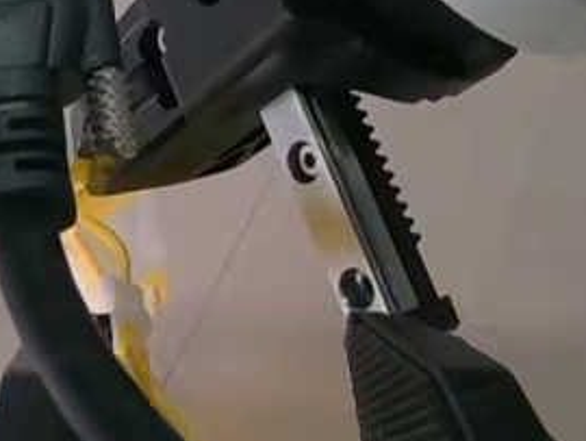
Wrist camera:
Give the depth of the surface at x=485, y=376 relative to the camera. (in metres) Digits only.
0.080
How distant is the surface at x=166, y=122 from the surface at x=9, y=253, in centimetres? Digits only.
6.8
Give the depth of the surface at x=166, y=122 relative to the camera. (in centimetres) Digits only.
13.6
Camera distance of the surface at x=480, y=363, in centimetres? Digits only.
8.2
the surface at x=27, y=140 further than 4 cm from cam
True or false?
true
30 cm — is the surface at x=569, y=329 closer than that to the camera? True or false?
true
